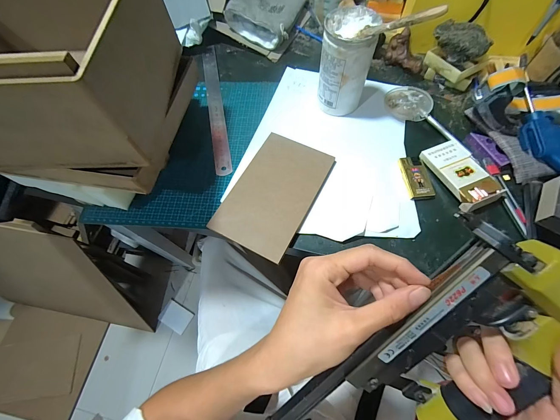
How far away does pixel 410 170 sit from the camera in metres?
0.378

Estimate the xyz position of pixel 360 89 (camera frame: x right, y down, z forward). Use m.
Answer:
(0.131, -0.196, 0.410)

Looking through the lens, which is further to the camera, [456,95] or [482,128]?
[456,95]

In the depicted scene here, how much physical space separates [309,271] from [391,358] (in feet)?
0.304

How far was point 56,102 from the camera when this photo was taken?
214 millimetres

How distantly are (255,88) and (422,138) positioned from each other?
0.310 m

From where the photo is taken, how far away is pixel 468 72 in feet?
1.417

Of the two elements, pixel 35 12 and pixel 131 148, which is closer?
pixel 131 148

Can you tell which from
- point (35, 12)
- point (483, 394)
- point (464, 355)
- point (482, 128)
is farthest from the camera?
point (482, 128)

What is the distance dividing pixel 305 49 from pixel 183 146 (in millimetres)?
326

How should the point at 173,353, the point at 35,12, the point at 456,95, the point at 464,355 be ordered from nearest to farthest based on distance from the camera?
the point at 464,355, the point at 35,12, the point at 456,95, the point at 173,353

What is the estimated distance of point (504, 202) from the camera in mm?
357

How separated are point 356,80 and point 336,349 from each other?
0.363m

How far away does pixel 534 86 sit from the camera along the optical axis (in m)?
0.435

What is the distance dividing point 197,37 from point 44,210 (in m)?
0.930

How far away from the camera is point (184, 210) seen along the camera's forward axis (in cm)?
37.5

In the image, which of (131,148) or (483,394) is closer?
(483,394)

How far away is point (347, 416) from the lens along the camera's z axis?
42.0cm

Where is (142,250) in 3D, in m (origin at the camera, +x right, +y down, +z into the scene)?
(-0.596, 0.176, 1.097)

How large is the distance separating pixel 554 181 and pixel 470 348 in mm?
286

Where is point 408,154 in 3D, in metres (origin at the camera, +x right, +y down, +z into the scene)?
(0.204, -0.088, 0.402)

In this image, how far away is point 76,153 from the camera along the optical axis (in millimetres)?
269

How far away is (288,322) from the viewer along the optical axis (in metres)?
0.198
